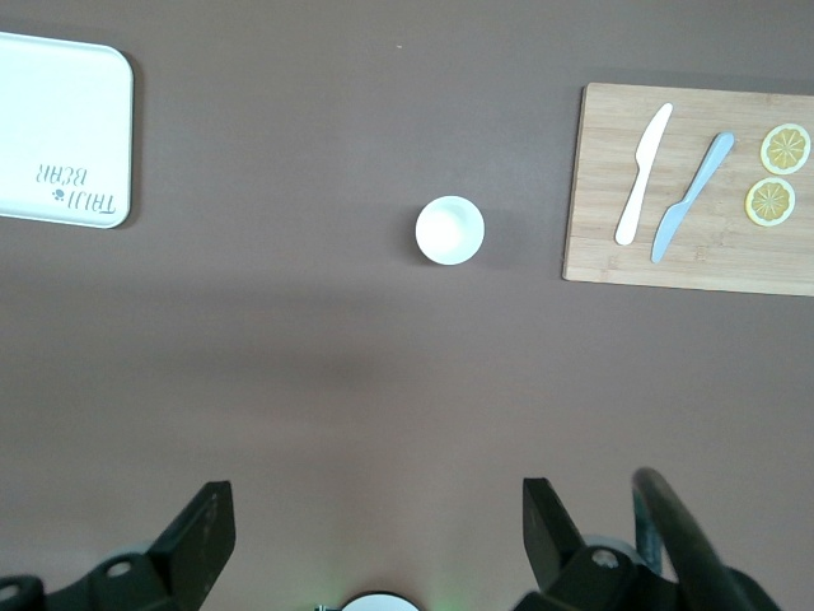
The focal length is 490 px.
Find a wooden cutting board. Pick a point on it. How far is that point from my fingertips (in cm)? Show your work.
Where the fingertips would meet: pixel (377, 486), depth ≈ 16.4 cm
Wooden cutting board: pixel (719, 251), depth ≈ 61.5 cm
Ahead = object depth − fingertip depth = 61.5 − 16.4 = 45.1 cm
Right of the fingertips ≈ 40.1 cm
Down from the fingertips ≈ -13.0 cm
Distance = √(ahead² + right² + down²) = √(45.1² + 40.1² + (-13.0)²) = 61.7 cm
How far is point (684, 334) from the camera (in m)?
0.65
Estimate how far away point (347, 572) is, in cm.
71.6
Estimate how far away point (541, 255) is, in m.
0.63
